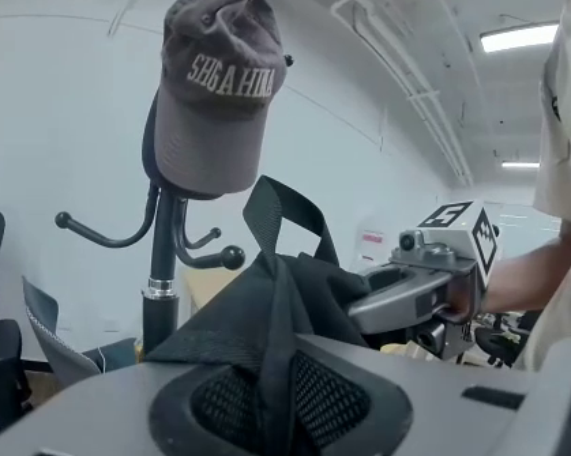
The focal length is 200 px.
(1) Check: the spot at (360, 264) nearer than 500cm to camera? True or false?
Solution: true
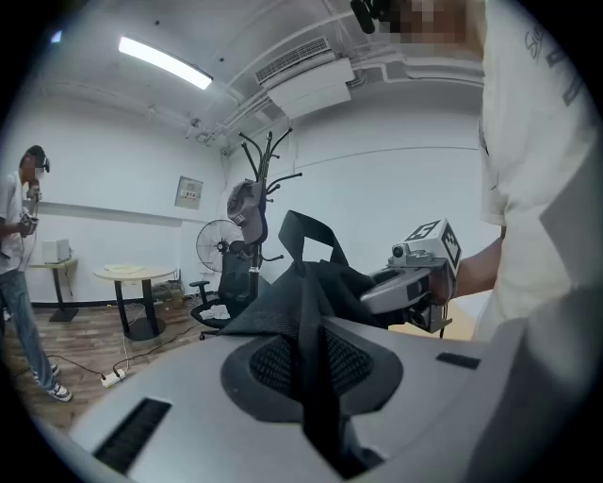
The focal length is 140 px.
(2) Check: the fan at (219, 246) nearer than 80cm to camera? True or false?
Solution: false
